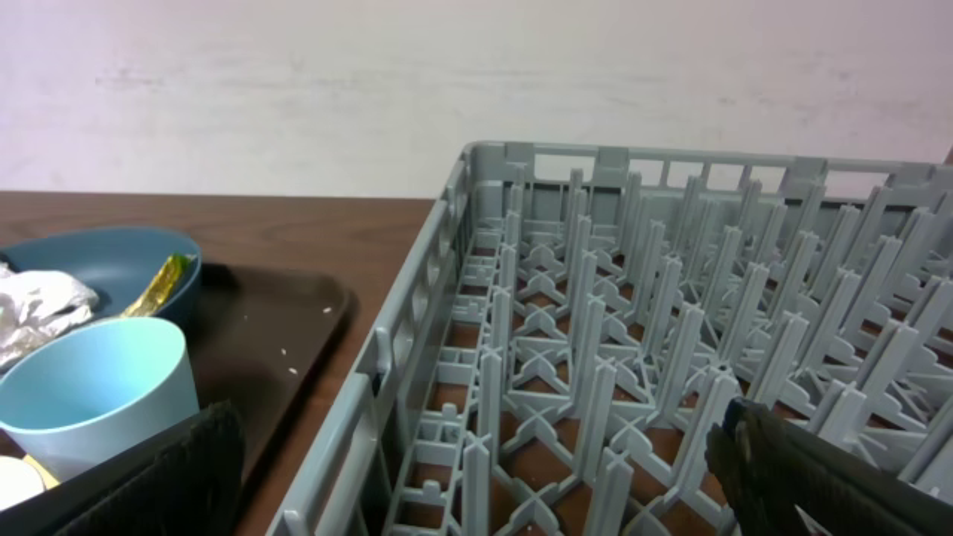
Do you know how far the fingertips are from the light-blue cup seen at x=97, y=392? Estimated at 266 mm.
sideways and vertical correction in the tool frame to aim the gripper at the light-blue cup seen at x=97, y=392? It's 205 mm left and 100 mm down.
